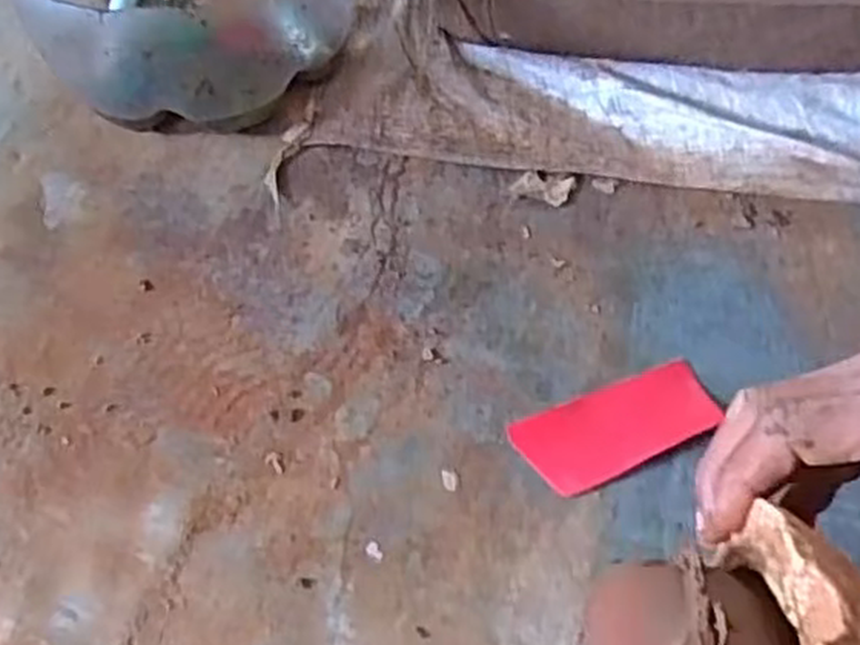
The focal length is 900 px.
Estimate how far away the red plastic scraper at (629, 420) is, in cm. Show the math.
Edge pixels: (529, 465), (712, 396)
True size ~ 10.8 cm
Size in the image = sqrt((712 - 529)**2 + (465 - 396)**2) = 196 px
Depth = focal length * true size / size in the image = 900 * 10.8 / 196 = 49.6 cm
